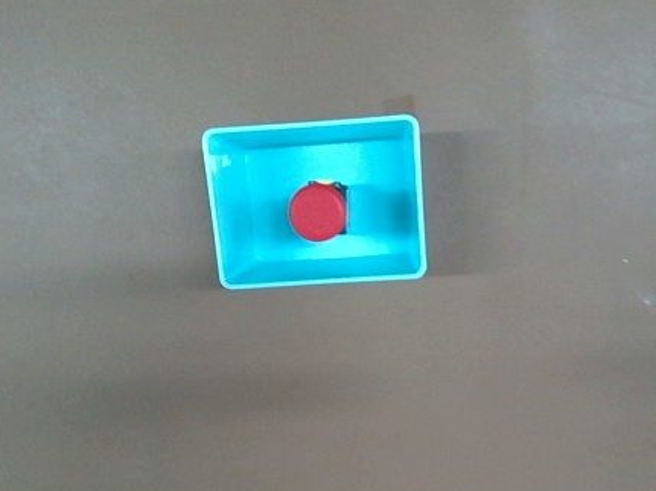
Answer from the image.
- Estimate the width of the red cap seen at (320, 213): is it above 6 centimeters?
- No
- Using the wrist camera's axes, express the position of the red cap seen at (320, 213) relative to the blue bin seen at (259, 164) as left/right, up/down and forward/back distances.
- Right 5.5 centimeters, down 5.0 centimeters, back 6.7 centimeters
